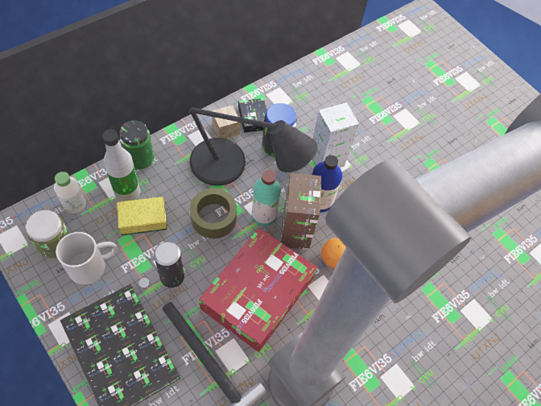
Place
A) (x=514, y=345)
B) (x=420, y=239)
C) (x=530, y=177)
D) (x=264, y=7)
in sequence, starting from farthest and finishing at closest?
1. (x=264, y=7)
2. (x=514, y=345)
3. (x=530, y=177)
4. (x=420, y=239)

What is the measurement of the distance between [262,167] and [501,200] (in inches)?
33.89

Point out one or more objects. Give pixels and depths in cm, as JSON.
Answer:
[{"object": "bottle", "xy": [328, 180], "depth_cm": 124.5}, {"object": "can", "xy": [169, 264], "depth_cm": 112.7}, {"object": "book", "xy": [119, 350], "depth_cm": 114.9}]

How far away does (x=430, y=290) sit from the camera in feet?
4.193

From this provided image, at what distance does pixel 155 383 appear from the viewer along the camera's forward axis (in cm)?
112.2

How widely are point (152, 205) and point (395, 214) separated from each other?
2.790ft

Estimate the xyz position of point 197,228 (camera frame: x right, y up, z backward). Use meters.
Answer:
(-0.166, -0.058, -1.286)

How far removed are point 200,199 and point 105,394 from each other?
0.456 m

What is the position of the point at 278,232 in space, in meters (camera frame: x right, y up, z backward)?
(0.018, -0.070, -1.324)

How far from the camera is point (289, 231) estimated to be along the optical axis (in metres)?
1.232

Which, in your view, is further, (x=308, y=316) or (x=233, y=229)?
(x=233, y=229)

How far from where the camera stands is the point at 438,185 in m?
0.573

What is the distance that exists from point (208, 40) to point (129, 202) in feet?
2.044

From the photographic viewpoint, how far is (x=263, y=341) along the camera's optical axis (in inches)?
45.16

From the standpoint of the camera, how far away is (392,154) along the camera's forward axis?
1458 mm

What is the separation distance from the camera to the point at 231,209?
129.1 centimetres

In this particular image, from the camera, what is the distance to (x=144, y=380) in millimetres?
1123

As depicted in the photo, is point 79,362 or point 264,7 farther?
point 264,7
